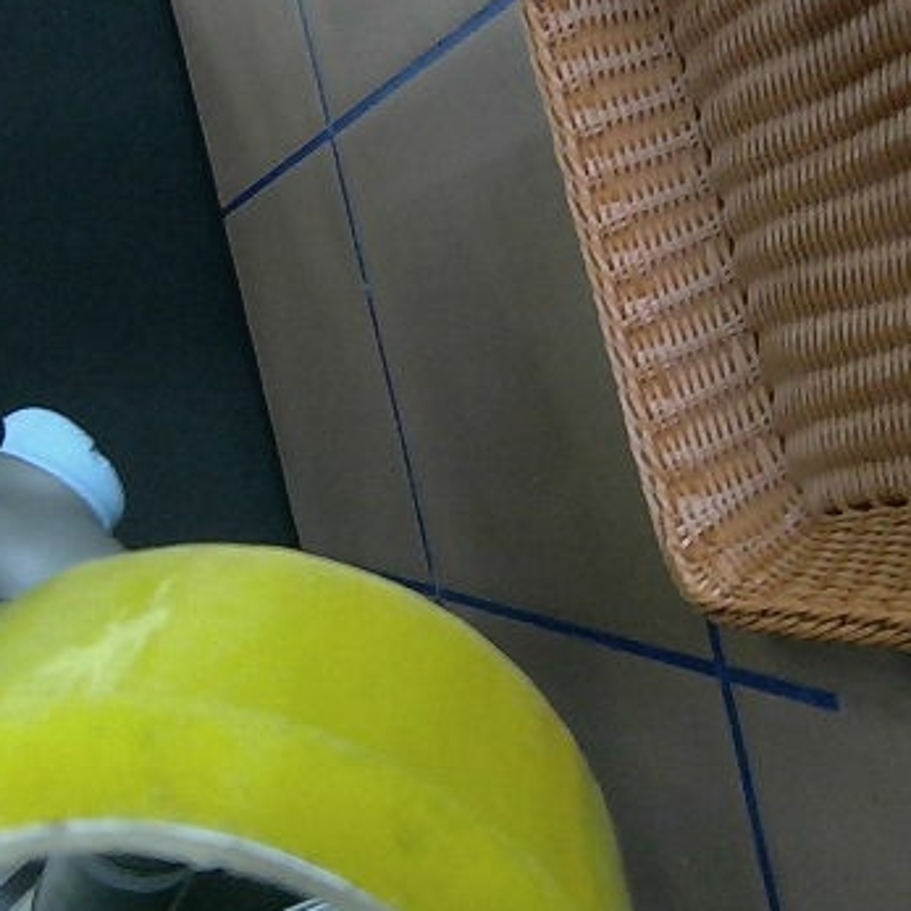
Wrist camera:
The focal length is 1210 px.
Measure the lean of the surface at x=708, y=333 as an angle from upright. 27 deg
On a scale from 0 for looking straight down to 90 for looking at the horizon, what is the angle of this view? 67 deg
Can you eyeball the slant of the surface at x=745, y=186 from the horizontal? 2 deg
